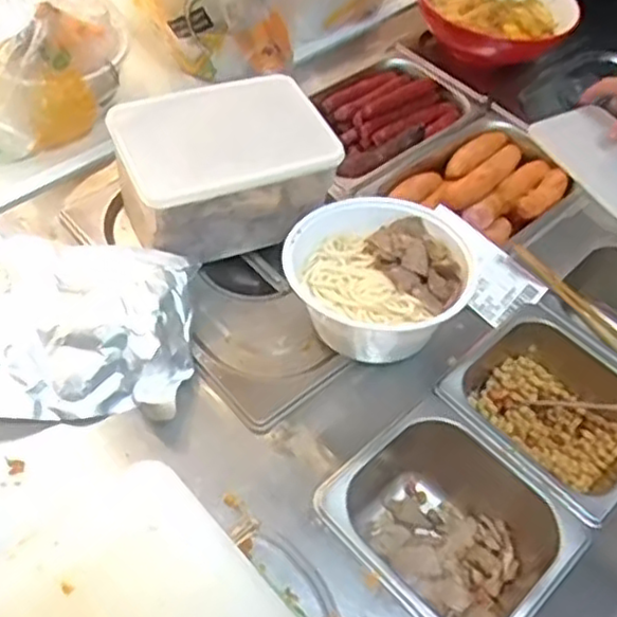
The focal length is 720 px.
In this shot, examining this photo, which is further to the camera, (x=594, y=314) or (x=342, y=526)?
(x=594, y=314)

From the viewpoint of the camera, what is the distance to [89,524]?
522mm

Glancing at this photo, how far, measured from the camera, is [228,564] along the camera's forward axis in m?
0.519

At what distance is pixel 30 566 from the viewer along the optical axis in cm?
49.8

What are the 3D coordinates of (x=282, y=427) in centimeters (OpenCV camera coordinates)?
(-2.3, 10.2, 62.3)

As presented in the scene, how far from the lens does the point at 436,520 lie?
68.4cm

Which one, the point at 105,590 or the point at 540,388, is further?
the point at 540,388

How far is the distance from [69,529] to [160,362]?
153mm

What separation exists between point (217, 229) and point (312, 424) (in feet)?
0.671

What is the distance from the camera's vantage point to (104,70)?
750 mm

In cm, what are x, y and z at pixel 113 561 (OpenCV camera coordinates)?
(-13.8, 17.9, 50.6)

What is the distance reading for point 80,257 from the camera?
0.663 metres

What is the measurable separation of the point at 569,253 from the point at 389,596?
0.482 m

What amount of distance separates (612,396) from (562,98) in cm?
44.5

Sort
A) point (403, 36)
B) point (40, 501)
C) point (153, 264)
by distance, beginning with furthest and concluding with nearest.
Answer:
point (403, 36), point (153, 264), point (40, 501)

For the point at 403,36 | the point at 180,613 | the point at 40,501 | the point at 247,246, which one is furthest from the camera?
the point at 403,36

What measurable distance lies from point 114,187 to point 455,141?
40.7cm

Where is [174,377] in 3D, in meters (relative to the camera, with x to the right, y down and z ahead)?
(-0.115, 0.059, 0.611)

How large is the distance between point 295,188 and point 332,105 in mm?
246

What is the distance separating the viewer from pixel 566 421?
0.732m

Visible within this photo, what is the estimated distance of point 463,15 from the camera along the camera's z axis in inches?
39.01

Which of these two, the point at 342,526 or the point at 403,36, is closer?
the point at 342,526

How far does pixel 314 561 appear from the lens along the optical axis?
0.560 m
